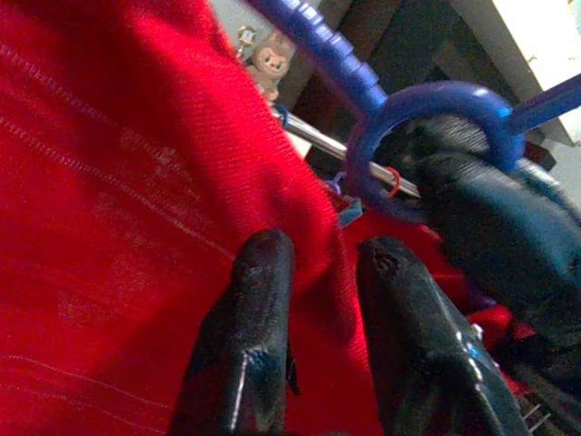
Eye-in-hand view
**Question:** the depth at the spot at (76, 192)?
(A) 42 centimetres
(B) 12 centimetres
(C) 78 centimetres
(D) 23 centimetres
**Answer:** B

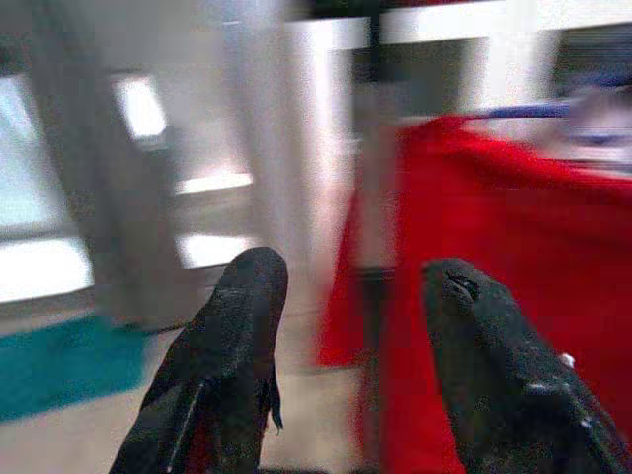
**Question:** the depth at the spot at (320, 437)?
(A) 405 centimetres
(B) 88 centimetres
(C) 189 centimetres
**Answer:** B

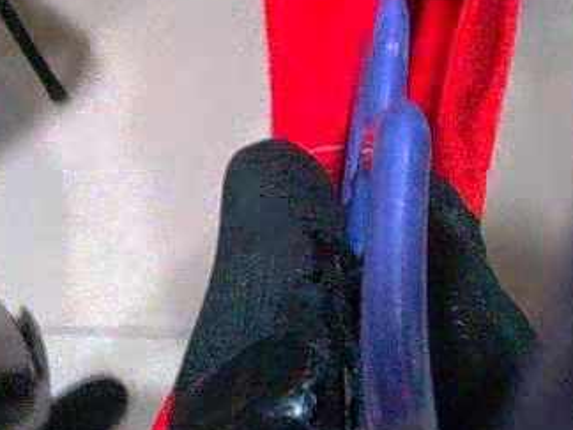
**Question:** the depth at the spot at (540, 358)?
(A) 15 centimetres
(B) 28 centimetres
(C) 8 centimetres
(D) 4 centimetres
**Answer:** C

